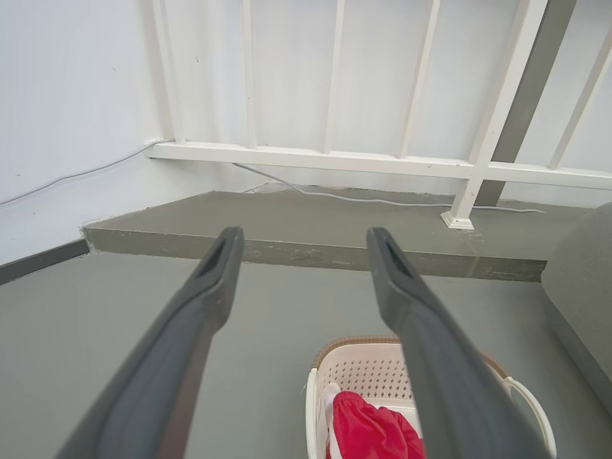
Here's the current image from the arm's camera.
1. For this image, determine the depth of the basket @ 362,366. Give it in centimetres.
51.5 cm
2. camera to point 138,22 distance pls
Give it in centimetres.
64.4 cm
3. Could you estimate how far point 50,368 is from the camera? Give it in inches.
21.8 in
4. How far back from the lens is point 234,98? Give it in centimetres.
84.3 cm
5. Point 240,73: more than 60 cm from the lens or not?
Yes
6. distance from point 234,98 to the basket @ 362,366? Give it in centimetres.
73.2 cm
